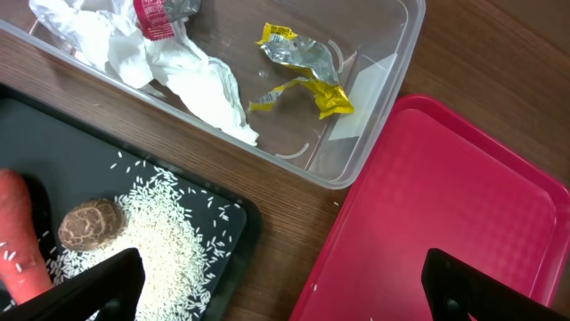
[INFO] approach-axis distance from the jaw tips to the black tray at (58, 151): 16.5 centimeters
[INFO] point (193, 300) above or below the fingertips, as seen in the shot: below
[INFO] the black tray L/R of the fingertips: left
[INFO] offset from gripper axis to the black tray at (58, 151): 20.5 centimeters left, then 3.3 centimeters down
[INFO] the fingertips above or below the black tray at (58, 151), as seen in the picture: below
